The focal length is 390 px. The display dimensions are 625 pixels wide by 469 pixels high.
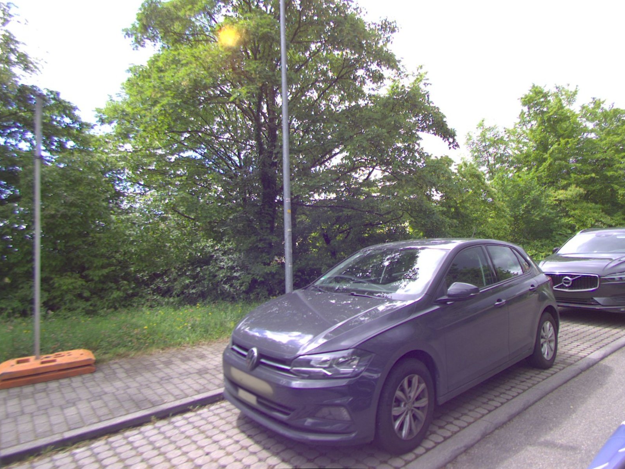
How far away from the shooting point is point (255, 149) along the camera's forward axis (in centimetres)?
1054

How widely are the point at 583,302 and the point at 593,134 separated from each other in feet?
61.1

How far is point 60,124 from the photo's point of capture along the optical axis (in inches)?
473

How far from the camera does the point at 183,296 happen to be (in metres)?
11.2

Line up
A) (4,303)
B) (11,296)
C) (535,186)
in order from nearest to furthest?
(4,303)
(11,296)
(535,186)

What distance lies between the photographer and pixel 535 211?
17.6 metres

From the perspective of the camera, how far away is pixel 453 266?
3.26m

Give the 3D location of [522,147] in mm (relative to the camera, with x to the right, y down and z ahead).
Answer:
(12294, -4911, 22305)

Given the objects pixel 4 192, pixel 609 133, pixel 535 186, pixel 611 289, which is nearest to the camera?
pixel 611 289

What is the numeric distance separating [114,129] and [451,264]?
370 inches

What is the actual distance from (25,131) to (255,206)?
25.4 feet

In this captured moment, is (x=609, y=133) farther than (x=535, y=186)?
Yes

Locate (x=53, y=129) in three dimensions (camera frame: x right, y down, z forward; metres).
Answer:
(-7.26, -2.82, 11.07)

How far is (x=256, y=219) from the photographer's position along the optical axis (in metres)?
10.8

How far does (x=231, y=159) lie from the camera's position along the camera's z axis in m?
15.1

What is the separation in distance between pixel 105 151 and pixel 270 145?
500 centimetres

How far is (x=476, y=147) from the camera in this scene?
68.6 ft

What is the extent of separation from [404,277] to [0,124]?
13.6 metres

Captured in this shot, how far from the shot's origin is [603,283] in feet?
20.2

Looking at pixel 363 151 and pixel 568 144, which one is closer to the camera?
pixel 363 151

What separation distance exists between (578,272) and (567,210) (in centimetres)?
1428

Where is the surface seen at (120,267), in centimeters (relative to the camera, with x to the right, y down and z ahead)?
(-472, 79, 970)

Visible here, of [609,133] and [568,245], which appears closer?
[568,245]
